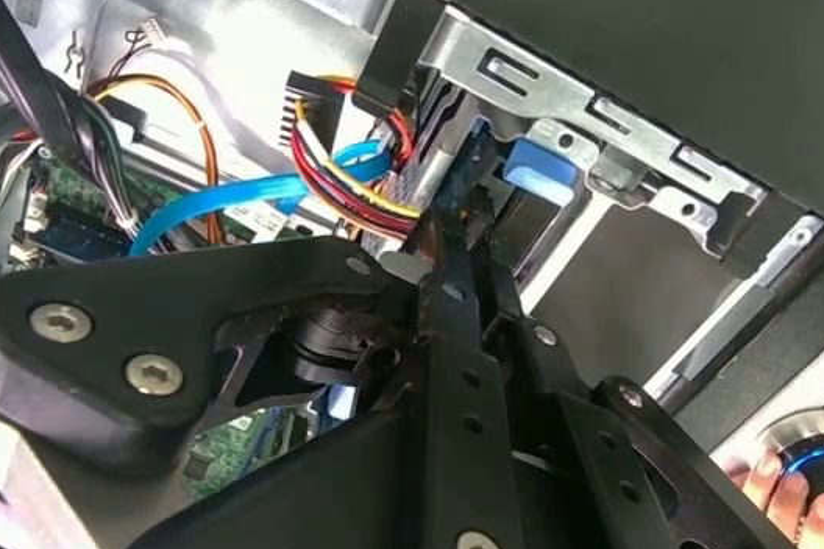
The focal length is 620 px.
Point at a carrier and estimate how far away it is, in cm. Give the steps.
Pixel: (545, 169)
Endpoints: (507, 155), (571, 187)
Size in pixels = √((571 − 507)² + (187 − 155)²) = 72 px
Physical size ≈ 1.7 cm
Depth = focal length × physical size ÷ size in pixels = 620 × 1.7 ÷ 72 = 14.6 cm
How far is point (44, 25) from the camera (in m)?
0.221
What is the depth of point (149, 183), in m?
0.299
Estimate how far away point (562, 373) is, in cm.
11.6
